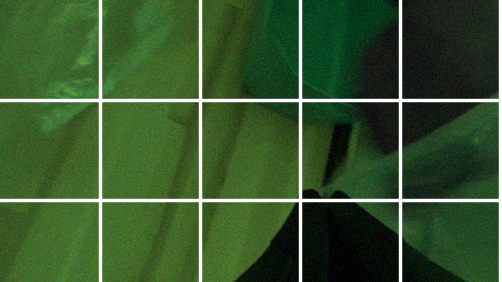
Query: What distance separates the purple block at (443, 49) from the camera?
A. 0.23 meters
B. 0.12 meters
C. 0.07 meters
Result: B.
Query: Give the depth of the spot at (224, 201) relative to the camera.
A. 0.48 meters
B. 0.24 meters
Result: A.
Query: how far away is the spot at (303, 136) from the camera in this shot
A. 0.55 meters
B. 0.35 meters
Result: A.
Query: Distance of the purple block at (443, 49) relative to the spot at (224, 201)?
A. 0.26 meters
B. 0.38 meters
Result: B.
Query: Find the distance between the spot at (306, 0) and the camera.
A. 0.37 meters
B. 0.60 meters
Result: B.
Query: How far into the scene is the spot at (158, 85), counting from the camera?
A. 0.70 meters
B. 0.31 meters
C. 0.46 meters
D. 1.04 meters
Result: C.
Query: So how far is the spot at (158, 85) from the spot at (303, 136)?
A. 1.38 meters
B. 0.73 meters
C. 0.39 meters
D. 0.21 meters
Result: D.
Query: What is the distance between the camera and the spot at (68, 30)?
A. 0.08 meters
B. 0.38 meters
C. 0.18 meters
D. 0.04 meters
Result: B.
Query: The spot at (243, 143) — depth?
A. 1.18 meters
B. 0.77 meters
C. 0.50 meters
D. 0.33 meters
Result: C.
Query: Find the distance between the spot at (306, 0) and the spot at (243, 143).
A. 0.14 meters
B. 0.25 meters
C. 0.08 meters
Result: B.
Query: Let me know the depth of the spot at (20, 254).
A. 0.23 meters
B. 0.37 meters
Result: B.
